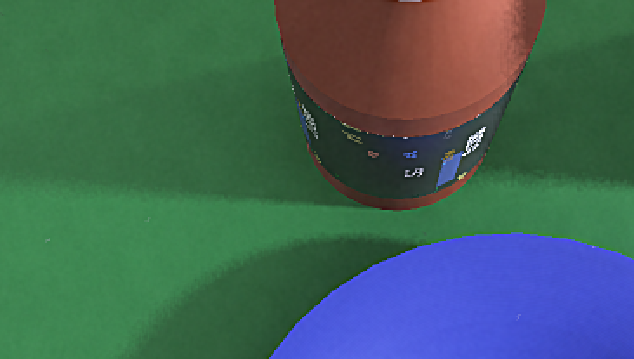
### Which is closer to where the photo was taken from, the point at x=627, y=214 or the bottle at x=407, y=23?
The bottle at x=407, y=23.

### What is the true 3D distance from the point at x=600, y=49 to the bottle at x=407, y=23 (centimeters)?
13 centimeters.

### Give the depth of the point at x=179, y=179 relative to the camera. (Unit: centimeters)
28 centimeters.

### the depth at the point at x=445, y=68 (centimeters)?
19 centimeters.

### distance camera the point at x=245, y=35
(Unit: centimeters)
30 centimeters.

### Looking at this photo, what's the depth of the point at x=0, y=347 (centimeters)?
27 centimeters.

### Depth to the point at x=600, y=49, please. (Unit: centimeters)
29 centimeters.

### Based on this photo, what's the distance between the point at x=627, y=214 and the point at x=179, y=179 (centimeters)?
14 centimeters.

